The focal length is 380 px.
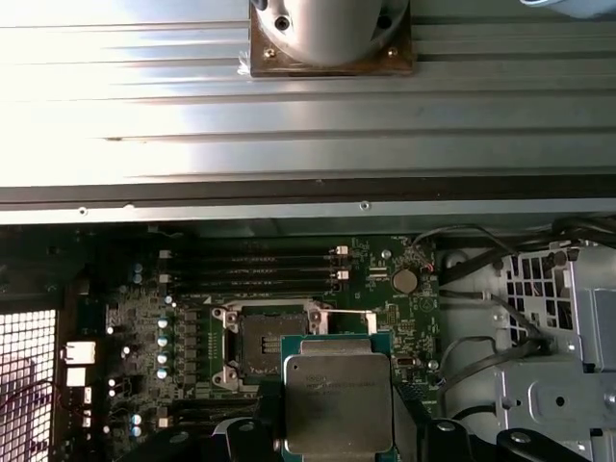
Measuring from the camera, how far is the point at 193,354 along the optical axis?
31.5cm

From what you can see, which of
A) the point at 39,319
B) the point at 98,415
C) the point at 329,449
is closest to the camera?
the point at 329,449

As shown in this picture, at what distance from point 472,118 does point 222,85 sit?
24.1cm

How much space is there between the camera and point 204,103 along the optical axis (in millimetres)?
364

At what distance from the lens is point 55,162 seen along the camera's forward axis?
0.36 m

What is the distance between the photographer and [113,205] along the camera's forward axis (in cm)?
18.3

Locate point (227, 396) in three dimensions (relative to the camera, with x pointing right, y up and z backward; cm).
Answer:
(-6.7, -13.3, -31.6)

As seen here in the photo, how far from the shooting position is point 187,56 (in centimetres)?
37.1

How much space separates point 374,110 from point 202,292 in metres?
0.23

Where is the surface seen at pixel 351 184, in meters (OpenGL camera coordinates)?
(0.021, 0.025, -0.186)

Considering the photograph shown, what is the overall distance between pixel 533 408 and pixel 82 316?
0.34 m

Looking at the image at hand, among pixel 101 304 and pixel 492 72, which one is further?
pixel 492 72

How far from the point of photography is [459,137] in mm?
359

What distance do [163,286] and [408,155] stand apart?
0.812 ft

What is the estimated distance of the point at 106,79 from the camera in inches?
14.49

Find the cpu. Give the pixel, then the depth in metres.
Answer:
(337, 402), 0.146 metres

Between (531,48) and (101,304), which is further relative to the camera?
(531,48)

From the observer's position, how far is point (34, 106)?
1.199 feet
